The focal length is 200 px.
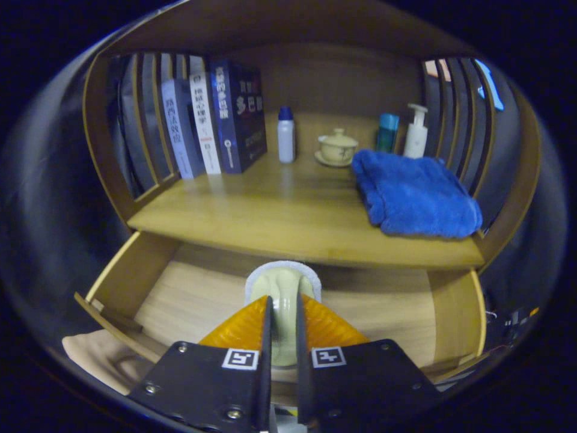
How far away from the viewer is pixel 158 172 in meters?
0.304

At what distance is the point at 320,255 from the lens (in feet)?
0.647

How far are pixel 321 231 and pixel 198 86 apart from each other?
1.169 ft

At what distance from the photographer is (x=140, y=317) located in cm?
21.9

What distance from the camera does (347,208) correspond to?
0.265 meters

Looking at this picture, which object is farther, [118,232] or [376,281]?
[118,232]

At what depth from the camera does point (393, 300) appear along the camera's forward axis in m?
0.242

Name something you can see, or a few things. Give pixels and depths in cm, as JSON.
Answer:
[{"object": "folded blue towel", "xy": [415, 192], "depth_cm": 20.4}, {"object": "white pump bottle", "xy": [416, 132], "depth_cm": 30.6}, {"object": "countertop", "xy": [280, 216], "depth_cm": 25.3}, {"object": "wooden drawer", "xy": [160, 294], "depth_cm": 26.5}, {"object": "saucer", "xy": [340, 164], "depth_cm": 37.0}, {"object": "blue cap", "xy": [286, 114], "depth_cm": 34.2}]

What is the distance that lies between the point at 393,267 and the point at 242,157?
0.328m

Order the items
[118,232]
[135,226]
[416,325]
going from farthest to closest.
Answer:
[118,232]
[135,226]
[416,325]

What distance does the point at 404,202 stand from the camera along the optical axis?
0.198 meters

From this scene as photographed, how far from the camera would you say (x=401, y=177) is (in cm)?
23.5

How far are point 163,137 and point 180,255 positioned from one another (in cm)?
27.0

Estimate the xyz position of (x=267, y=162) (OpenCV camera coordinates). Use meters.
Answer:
(-0.046, -0.139, 0.422)

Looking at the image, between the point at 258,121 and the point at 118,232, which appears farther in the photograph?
the point at 118,232

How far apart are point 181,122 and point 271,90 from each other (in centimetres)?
23.3

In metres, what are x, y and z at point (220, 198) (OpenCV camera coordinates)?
(-0.106, -0.034, 0.296)

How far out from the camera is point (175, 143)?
0.314m
